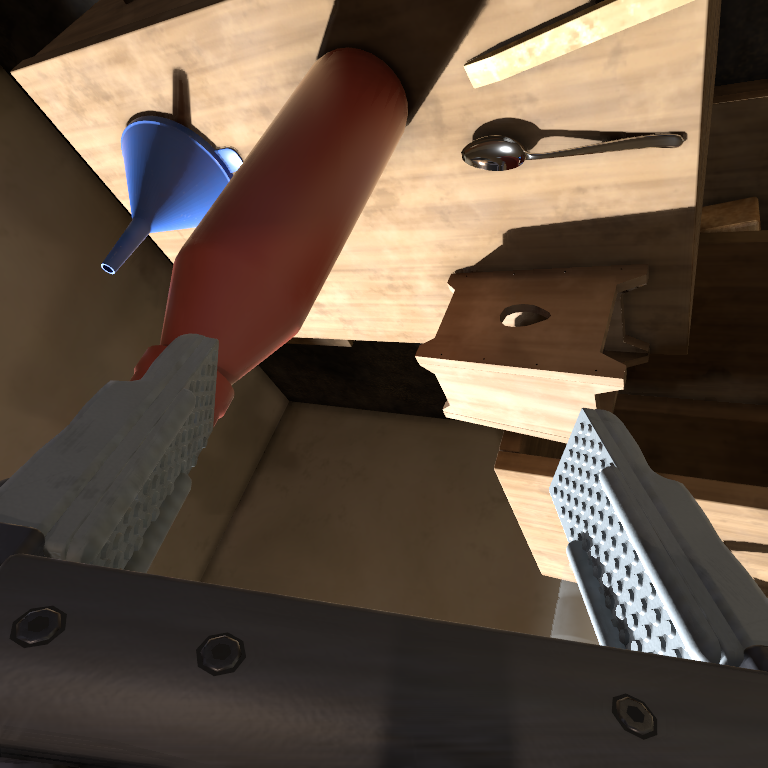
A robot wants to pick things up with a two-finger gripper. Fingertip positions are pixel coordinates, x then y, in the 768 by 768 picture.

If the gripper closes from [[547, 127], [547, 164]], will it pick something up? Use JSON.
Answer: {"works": true}

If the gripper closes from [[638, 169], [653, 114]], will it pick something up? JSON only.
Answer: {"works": false, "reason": "slips"}

